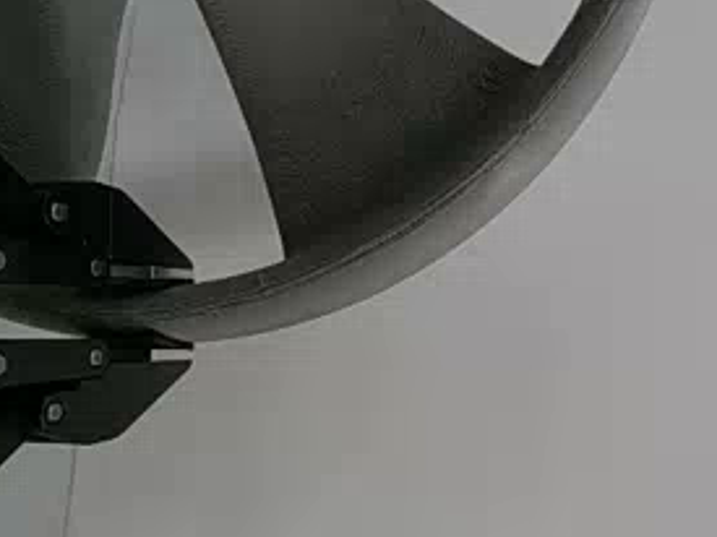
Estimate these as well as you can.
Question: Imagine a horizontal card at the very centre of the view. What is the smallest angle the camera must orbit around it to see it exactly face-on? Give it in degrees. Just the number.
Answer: 14

